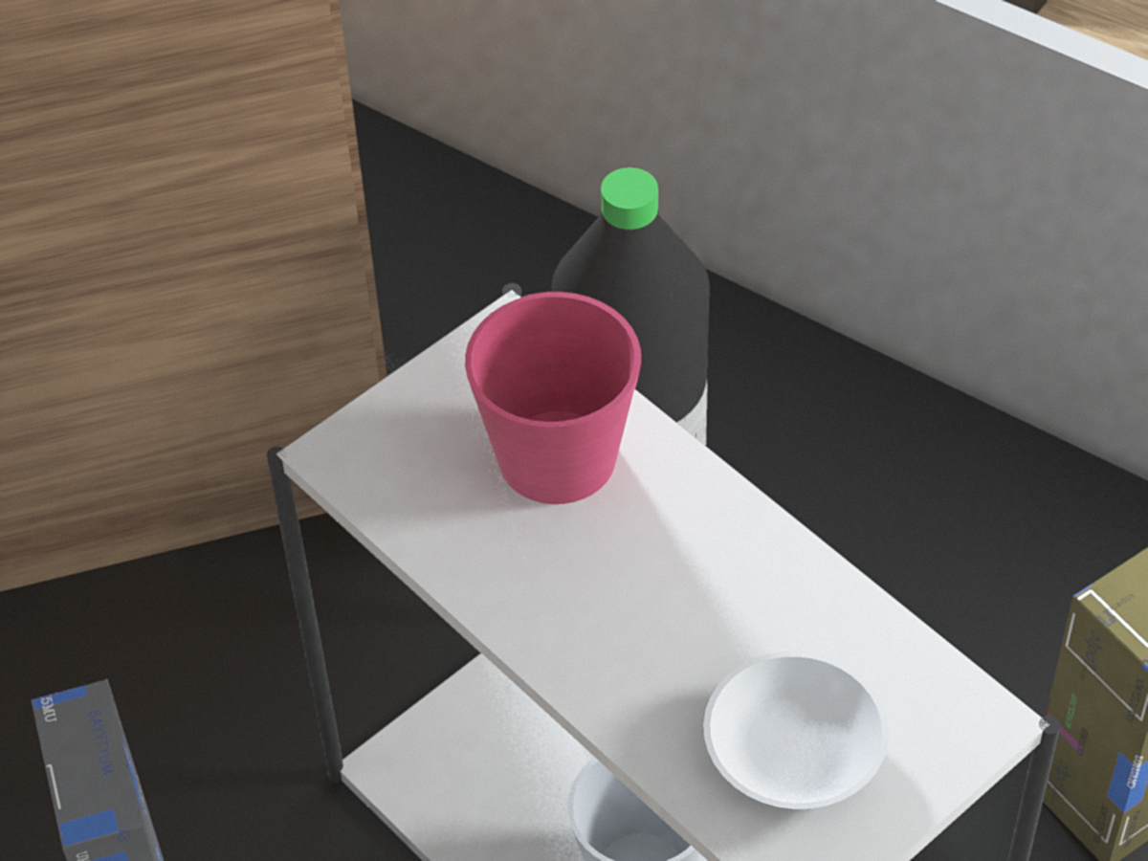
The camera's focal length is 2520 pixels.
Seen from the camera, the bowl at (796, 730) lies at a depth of 1.13 metres.
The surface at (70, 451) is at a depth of 1.49 metres.
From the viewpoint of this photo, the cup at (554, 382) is 1.24 metres away.
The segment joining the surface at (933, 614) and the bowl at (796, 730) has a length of 0.43 metres.
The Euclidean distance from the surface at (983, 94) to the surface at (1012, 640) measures 0.33 metres.
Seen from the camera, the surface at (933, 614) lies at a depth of 1.54 metres.
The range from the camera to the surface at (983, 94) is 1.46 metres.
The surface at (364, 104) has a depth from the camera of 1.84 metres.
